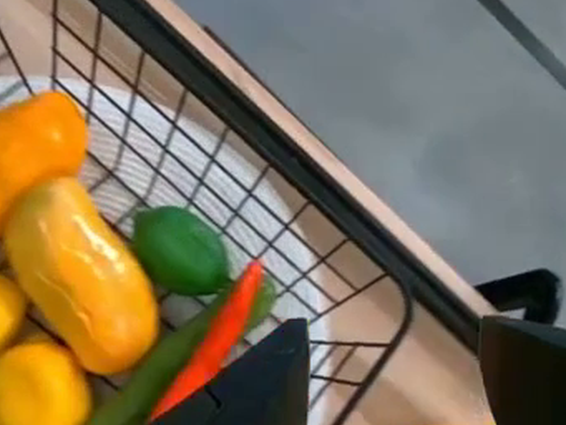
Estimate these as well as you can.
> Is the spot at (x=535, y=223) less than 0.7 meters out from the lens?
no
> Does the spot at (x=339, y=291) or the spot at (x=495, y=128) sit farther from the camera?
the spot at (x=495, y=128)
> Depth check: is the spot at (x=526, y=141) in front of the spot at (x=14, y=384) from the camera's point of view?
no
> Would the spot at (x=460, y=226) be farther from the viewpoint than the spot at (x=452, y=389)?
yes
